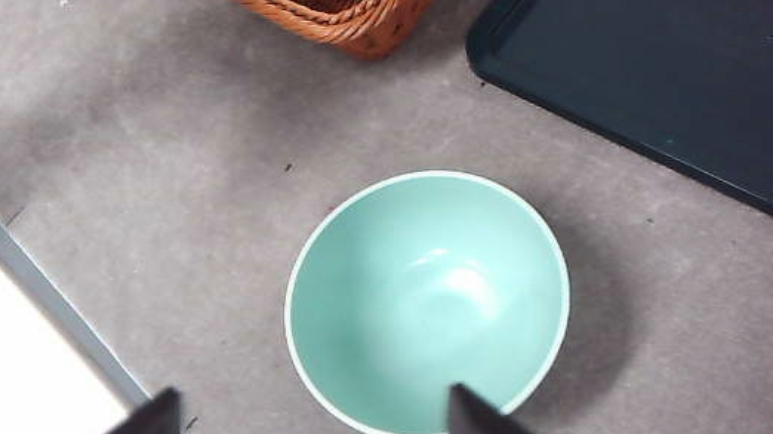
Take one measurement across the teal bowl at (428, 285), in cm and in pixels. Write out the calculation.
Real size ≈ 11.7 cm
Edges: (294, 360), (559, 249)
Size in the image = √((559 - 294)² + (360 - 249)²) = 287 px
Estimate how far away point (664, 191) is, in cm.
31.4
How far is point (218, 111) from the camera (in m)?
0.44
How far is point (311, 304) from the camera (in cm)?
30.5
